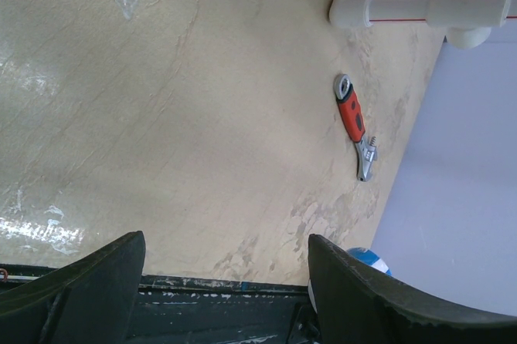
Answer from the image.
From the end effector fingertips to the wrench it is 38.5 centimeters.
